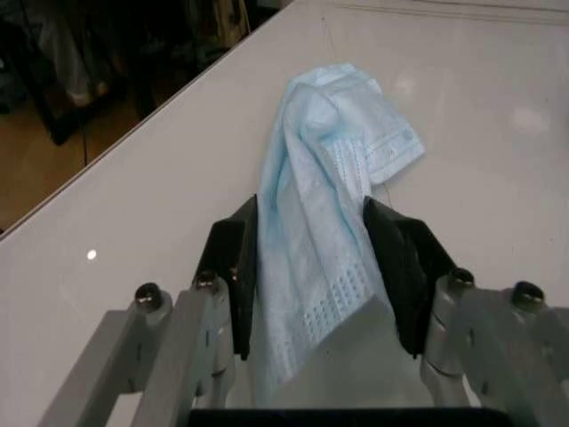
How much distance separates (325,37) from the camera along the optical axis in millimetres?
252

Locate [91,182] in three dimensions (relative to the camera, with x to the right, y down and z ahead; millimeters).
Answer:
(-108, -13, 160)

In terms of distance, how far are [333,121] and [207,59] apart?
1.64 meters

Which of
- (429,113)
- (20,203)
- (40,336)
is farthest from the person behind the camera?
(20,203)

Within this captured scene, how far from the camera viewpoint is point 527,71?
0.654ft

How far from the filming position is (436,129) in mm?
168

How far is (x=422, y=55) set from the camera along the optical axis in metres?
0.22

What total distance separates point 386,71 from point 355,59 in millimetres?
27

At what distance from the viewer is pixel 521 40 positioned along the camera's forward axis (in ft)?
0.74

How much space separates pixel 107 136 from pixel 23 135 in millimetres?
507

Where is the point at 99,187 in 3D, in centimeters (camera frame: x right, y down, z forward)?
(-10.1, -1.1, 15.7)

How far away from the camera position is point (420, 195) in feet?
0.46

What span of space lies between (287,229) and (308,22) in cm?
20.7

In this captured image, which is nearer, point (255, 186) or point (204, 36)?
point (255, 186)

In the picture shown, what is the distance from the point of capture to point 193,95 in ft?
0.68

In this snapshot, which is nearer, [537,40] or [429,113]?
[429,113]

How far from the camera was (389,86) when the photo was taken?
19.8cm

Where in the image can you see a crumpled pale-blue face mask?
(324, 221)
